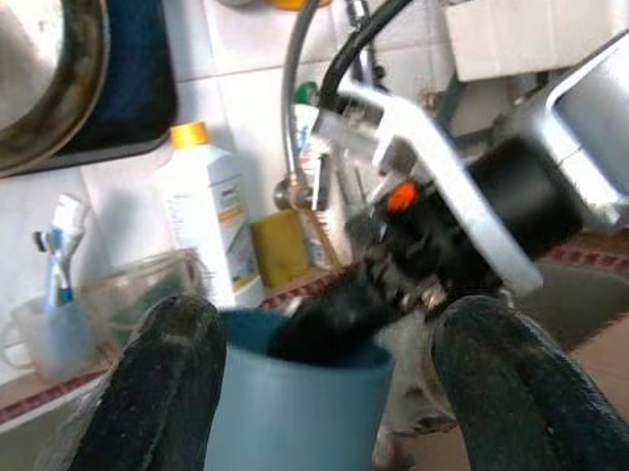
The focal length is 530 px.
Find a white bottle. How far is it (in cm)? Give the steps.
Pixel: (201, 180)
Edges: (171, 224), (245, 210)
Apparent size = √((245 - 171)² + (224 - 210)²) = 75 px
Real size ≈ 8.5 cm
Distance from the camera = focal length × real size / apparent size = 530 × 8.5 / 75 = 60.1 cm
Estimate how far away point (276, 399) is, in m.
0.19
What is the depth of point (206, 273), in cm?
59.8
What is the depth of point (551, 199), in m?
0.18
